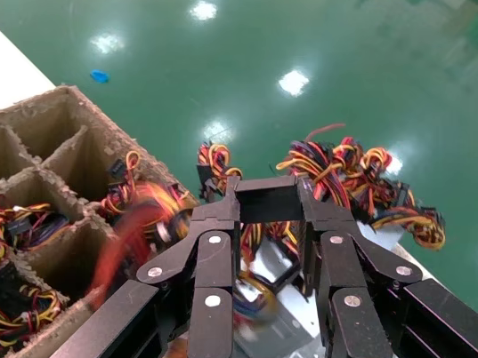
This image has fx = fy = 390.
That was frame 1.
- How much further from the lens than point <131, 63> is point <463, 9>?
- 2.09 meters
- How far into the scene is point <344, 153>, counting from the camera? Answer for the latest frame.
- 0.56 meters
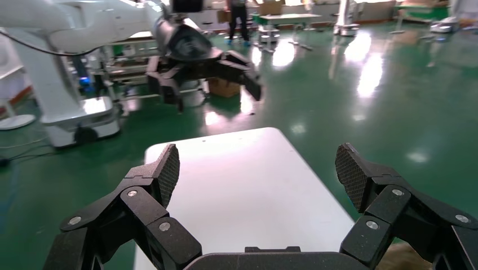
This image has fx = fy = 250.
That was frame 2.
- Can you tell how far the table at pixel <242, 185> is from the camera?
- 0.83 meters
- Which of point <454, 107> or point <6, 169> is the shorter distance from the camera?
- point <6, 169>
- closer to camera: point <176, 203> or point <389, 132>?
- point <176, 203>
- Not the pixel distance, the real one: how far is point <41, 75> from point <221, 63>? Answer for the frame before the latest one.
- 1.40 meters
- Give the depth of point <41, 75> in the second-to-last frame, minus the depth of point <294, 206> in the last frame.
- 0.14 meters
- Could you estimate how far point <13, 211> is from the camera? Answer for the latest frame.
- 1.69 meters
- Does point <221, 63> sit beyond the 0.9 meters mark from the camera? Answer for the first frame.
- yep
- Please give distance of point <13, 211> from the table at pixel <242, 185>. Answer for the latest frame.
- 1.83 meters
